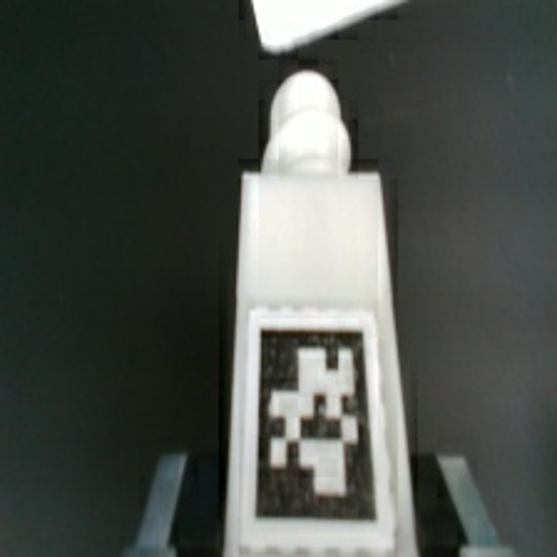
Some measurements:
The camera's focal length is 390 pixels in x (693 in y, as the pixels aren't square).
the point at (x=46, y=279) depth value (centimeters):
15.5
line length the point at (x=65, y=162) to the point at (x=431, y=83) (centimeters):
16.4
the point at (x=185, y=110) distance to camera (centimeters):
17.5
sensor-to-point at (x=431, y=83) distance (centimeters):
18.4
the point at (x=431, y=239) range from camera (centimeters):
16.6
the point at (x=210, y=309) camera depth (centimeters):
15.5
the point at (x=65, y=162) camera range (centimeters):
16.7
